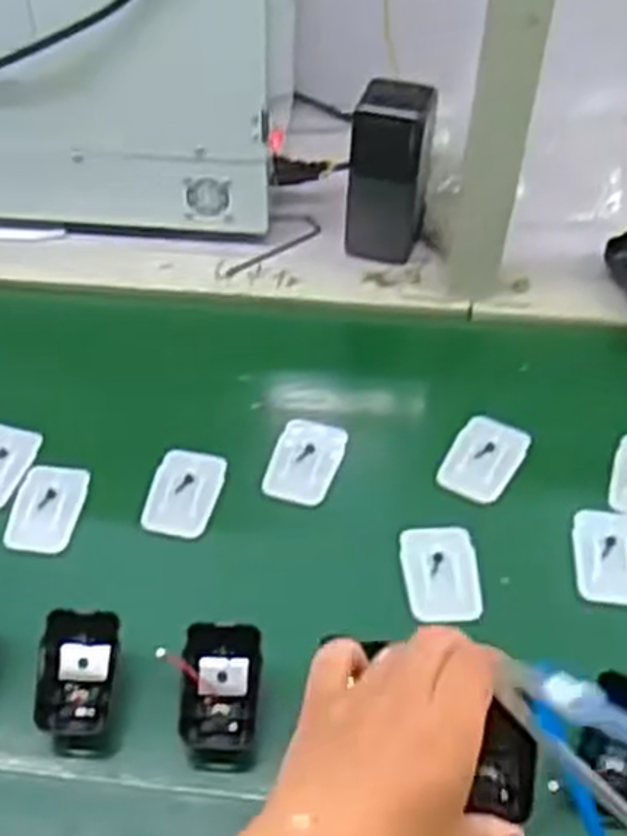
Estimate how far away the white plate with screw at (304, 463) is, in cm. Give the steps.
Opposite edges: (319, 422), (288, 504)
True size ≈ 5.9 cm
Size in the image = √((319 − 288)² + (504 − 422)²) = 88 px
Focal length ≈ 1020 px
Distance = focal length × true size ÷ size in the image = 1020 × 5.9 ÷ 88 = 68.4 cm
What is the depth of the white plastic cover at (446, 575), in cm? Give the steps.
Opposite edges: (441, 527), (441, 623)
True size ≈ 6.0 cm
Size in the image = 623 − 527 = 96 px
Distance = focal length × true size ÷ size in the image = 1020 × 6.0 ÷ 96 = 63.8 cm
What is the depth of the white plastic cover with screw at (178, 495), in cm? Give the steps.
Opposite edges: (197, 452), (169, 538)
True size ≈ 6.0 cm
Size in the image = √((197 − 169)² + (538 − 452)²) = 90 px
Distance = focal length × true size ÷ size in the image = 1020 × 6.0 ÷ 90 = 68.0 cm
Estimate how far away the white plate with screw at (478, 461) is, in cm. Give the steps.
Opposite edges: (503, 423), (463, 499)
True size ≈ 5.8 cm
Size in the image = √((503 − 463)² + (499 − 423)²) = 86 px
Distance = focal length × true size ÷ size in the image = 1020 × 5.8 ÷ 86 = 68.8 cm
